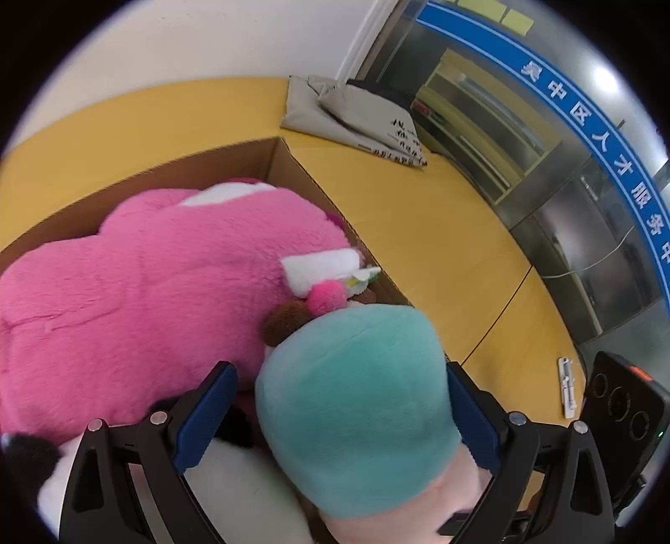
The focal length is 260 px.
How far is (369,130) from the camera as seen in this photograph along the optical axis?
411 millimetres

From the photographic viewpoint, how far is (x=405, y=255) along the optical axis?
323mm

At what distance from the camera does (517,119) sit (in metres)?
0.42

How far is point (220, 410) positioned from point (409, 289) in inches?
9.85

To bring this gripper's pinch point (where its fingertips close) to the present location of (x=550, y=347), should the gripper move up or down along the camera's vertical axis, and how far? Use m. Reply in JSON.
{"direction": "down", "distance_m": 0.088}

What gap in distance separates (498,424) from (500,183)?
26.97 inches

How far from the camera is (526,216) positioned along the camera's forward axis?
51.9 centimetres

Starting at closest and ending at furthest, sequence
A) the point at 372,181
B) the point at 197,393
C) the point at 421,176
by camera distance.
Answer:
the point at 197,393, the point at 372,181, the point at 421,176

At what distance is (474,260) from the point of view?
39.4cm

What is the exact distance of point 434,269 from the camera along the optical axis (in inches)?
13.15

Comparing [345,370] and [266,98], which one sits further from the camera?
[266,98]

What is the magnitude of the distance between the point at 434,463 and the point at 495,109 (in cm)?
74.4

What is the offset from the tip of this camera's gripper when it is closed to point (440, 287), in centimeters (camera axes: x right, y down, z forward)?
(13.6, -3.7, 19.0)

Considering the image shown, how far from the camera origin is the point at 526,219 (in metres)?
0.52

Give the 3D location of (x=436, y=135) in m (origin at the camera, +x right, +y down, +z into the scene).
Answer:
(0.286, -0.442, 0.610)

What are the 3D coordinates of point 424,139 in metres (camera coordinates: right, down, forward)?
(0.257, -0.438, 0.631)

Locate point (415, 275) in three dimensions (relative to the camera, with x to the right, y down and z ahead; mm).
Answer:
(98, -18, 312)

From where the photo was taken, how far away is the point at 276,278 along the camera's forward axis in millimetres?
119

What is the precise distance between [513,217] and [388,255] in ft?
1.60

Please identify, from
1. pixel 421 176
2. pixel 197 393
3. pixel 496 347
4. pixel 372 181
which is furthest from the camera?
pixel 421 176

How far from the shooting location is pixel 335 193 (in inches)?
12.99

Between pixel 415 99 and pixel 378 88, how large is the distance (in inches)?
5.80

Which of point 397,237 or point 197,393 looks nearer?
point 197,393

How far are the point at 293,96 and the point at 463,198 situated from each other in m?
0.42

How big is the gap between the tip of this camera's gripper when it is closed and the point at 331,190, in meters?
0.26

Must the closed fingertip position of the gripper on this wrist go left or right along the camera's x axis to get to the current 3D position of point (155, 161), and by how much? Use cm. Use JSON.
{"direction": "left", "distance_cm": 22.8}

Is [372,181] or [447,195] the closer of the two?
[372,181]
